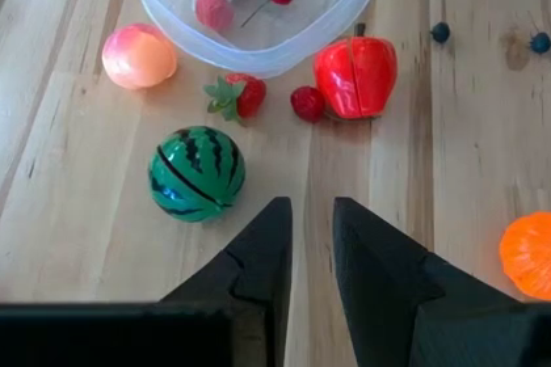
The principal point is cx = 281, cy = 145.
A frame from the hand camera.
Operator: Camera-frame coordinates of the small red berry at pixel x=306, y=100 (x right, y down, z forward), in inches?
Robot: (0.7, -1.3, 12.1)
